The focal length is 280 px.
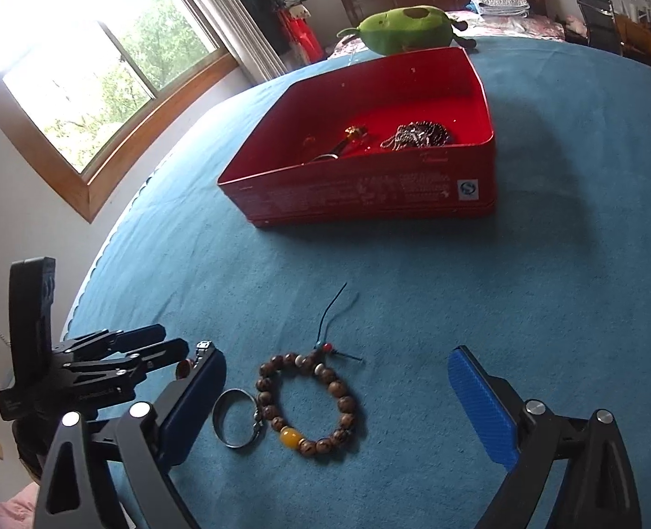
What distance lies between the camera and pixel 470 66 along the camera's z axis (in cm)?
21.1

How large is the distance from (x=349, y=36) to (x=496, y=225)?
53.2 cm

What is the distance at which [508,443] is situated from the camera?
0.180ft

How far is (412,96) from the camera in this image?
1.044 feet

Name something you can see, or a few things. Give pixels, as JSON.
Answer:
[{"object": "metal ring", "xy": [235, 418]}, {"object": "bead bracelet", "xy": [312, 405]}]

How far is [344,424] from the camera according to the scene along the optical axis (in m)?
0.15

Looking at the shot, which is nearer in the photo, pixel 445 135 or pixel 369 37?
pixel 445 135

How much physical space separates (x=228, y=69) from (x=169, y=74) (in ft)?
1.42

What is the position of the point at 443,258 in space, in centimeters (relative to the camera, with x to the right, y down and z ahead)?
(8.3, -0.4, 18.8)

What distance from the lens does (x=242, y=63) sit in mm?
1572

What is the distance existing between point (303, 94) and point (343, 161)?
0.25m

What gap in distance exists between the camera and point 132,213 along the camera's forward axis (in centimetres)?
58.1

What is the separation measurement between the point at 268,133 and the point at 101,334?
0.966 feet

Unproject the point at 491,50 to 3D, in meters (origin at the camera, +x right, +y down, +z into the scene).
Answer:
(0.294, -0.391, 0.335)

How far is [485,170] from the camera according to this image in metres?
0.15

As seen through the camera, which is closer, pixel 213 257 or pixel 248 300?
pixel 248 300

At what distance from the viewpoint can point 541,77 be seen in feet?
0.81

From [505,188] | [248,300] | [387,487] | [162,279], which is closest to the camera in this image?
[387,487]
